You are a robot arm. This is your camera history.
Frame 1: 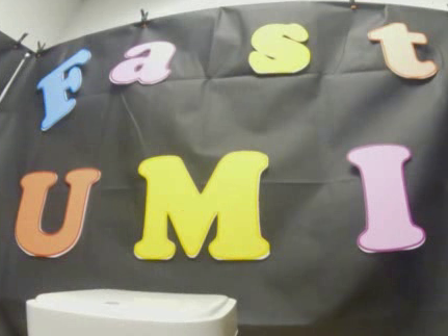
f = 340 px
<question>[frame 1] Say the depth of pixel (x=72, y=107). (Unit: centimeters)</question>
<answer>106.0</answer>
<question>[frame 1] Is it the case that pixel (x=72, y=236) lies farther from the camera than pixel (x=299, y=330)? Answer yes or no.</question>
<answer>yes</answer>
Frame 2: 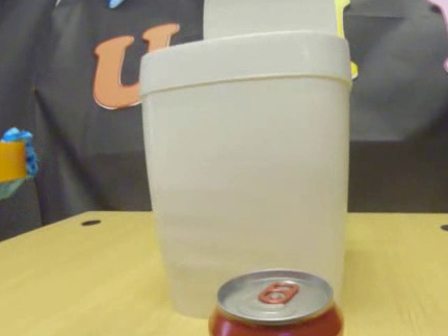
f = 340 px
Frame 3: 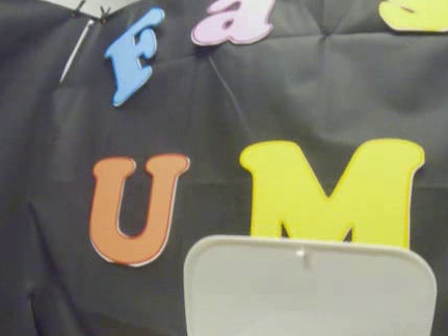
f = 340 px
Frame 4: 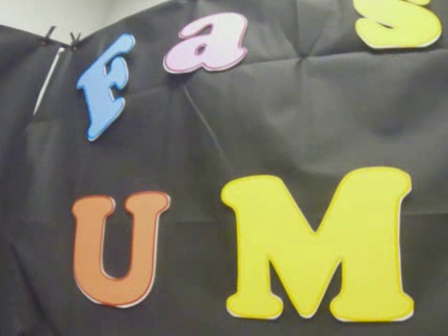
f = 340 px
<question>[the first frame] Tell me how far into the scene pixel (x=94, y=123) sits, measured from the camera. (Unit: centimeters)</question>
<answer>100.3</answer>
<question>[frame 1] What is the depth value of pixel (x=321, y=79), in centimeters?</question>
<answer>90.6</answer>
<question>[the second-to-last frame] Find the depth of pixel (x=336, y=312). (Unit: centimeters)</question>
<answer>19.3</answer>
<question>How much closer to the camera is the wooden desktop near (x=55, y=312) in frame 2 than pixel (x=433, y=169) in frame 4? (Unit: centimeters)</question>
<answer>15.8</answer>
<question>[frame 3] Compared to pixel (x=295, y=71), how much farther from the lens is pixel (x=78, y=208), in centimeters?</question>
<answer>22.6</answer>
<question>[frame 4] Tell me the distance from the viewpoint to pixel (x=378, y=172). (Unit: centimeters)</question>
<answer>52.4</answer>
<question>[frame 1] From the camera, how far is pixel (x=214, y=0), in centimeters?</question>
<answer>126.0</answer>
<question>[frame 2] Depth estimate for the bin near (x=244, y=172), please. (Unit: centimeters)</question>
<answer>27.3</answer>
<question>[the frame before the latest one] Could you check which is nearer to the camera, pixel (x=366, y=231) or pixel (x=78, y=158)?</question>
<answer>pixel (x=366, y=231)</answer>
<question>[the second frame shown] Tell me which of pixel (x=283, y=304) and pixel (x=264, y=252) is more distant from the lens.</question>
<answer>pixel (x=264, y=252)</answer>
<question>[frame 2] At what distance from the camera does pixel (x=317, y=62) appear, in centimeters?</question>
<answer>25.3</answer>
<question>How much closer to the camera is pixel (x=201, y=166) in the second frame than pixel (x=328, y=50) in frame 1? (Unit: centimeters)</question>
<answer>65.7</answer>
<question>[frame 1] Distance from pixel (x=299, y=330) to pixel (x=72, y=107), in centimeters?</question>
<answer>104.6</answer>
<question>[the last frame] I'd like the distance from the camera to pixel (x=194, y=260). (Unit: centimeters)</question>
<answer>63.8</answer>
